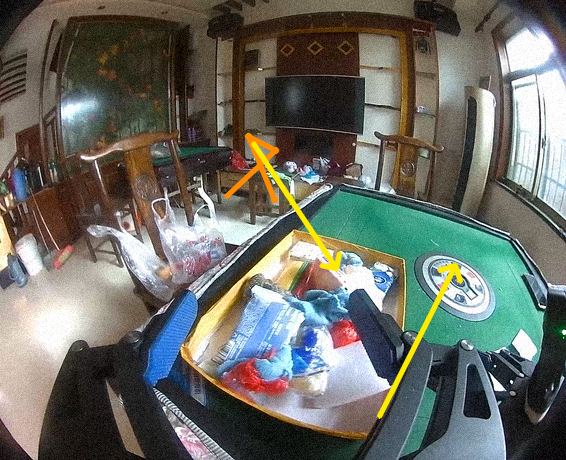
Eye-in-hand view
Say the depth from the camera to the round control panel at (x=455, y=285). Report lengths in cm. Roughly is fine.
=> 32 centimetres
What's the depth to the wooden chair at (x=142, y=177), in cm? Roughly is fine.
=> 65 centimetres
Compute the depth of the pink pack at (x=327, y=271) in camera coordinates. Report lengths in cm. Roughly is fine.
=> 29 centimetres
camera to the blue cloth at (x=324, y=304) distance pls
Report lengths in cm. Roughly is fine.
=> 25 centimetres
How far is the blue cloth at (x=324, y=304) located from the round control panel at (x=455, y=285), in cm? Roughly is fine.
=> 31 centimetres
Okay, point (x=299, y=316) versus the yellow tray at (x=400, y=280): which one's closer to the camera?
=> point (x=299, y=316)
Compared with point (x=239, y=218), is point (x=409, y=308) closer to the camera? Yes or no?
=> yes
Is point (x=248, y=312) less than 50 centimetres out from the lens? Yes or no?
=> yes
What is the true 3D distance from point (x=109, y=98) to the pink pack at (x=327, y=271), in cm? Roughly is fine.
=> 302 centimetres
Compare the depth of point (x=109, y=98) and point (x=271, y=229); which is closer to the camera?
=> point (x=271, y=229)
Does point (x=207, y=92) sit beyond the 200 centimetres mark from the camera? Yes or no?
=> yes
